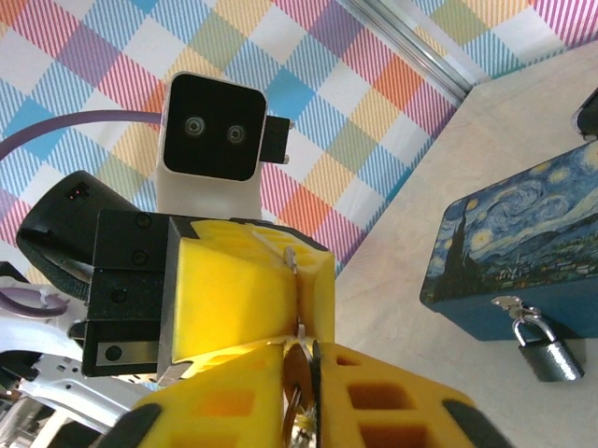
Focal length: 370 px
Question: If the right half of the photo were blacked out, could you still see the padlock?
Answer: No

Question: From the middle of the image, which direction, right or left, should a sideways sweep go so that it reaches the border having never met the padlock?
Answer: Left

